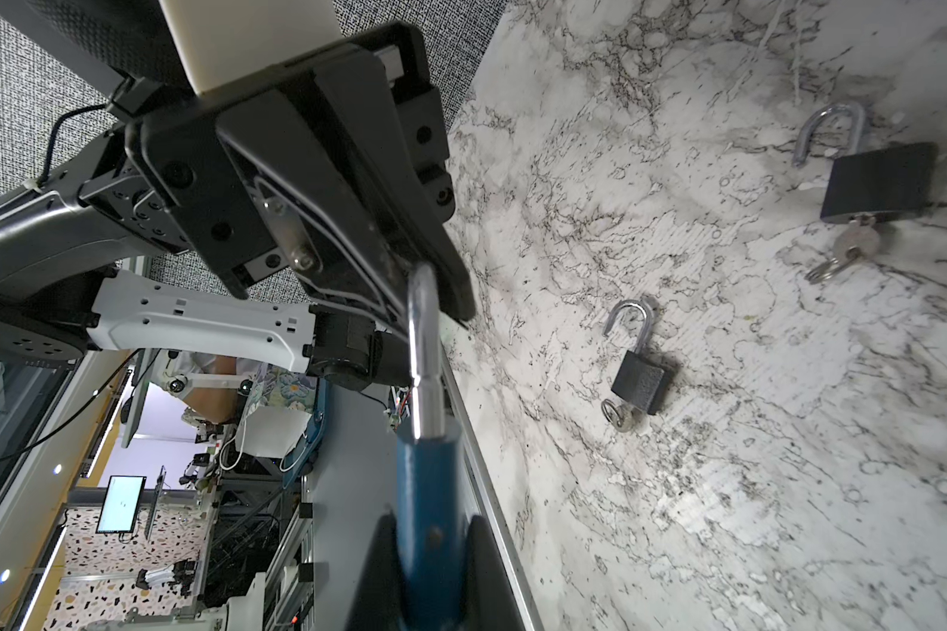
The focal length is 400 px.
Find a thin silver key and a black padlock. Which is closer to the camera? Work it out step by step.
Thin silver key: at (858, 242), depth ≈ 17.8 cm
Black padlock: at (644, 379), depth ≈ 24.7 cm
Compare the depths: 17.8 < 24.7
Closer to the camera: thin silver key
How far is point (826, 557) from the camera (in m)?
0.17
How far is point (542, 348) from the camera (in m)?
0.35
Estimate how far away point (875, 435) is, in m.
0.17
